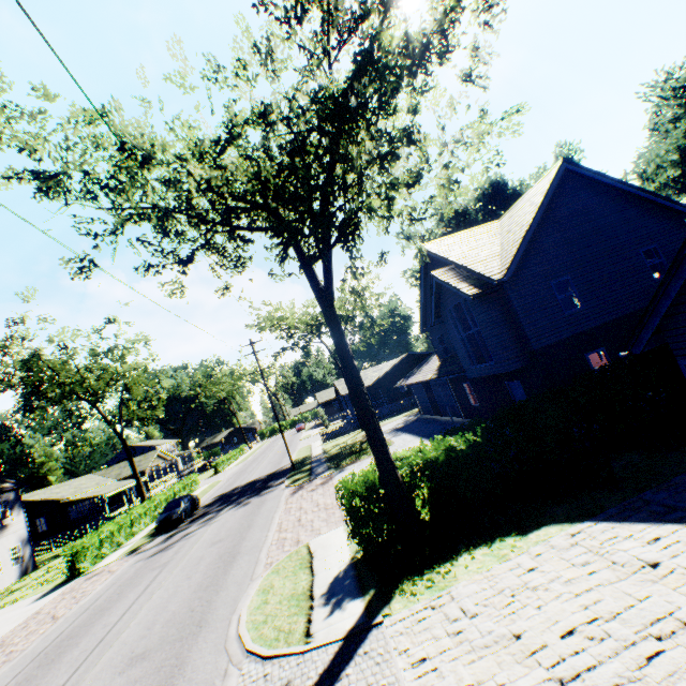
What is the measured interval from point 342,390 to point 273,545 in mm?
32814

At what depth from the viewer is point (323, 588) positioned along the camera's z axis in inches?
356

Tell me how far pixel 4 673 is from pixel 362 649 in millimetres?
13444

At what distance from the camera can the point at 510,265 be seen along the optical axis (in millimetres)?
14953

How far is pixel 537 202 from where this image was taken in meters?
16.1

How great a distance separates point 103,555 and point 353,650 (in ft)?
79.4

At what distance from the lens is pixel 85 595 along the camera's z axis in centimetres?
1634

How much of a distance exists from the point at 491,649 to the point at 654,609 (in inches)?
99.4

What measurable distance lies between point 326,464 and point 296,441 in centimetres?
3227

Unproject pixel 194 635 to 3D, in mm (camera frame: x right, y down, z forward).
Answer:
(-4051, 7970, 9359)

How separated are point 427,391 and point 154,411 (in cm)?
3264

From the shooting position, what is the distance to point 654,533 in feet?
22.2

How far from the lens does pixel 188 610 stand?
35.8 feet

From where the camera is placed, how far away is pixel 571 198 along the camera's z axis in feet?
53.9

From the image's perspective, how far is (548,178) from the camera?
16.6m

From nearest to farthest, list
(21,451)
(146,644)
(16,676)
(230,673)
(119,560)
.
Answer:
(230,673) → (146,644) → (16,676) → (119,560) → (21,451)

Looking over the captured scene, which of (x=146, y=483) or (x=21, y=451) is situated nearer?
(x=146, y=483)

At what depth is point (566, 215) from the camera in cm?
1623

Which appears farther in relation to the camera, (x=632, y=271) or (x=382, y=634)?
(x=632, y=271)

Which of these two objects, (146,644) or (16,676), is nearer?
(146,644)

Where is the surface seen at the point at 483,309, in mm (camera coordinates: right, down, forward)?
(6408, -1535, 15594)

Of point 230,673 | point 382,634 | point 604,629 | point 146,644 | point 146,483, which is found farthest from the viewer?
point 146,483

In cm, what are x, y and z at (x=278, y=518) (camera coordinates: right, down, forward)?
(-323, 874, 1711)
